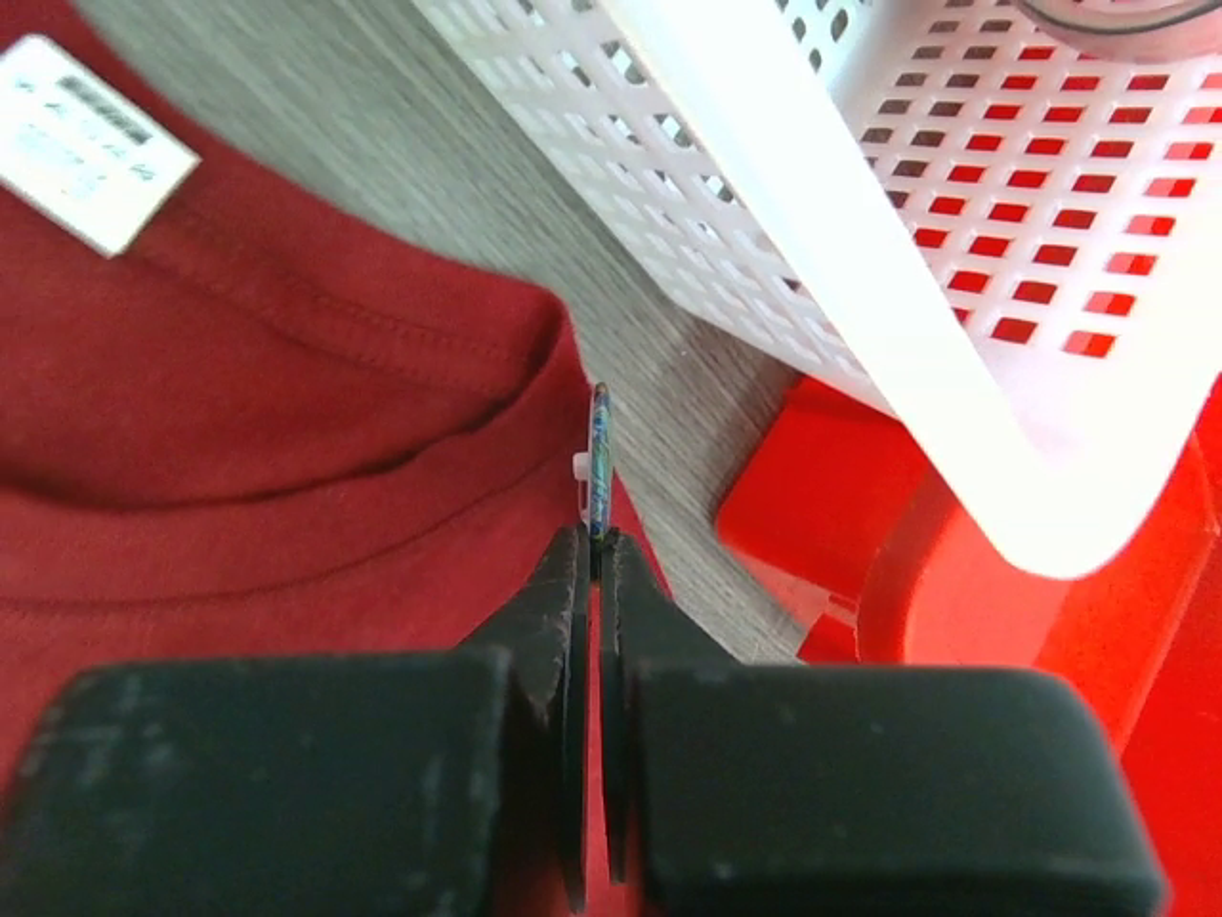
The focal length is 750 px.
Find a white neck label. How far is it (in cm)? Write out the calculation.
Location: (86, 157)
Opposite edges: (28, 201), (113, 91)
Size in pixels = √((113 - 28)² + (201 - 91)²) = 139 px
Physical size ≈ 2.1 cm
Depth = focal length · physical size / size in pixels = 750 · 2.1 / 139 = 11.3 cm
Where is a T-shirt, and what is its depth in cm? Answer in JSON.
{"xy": [294, 430], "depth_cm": 14.1}
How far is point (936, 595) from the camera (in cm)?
14.8
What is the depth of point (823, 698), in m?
0.034
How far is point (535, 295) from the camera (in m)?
0.163
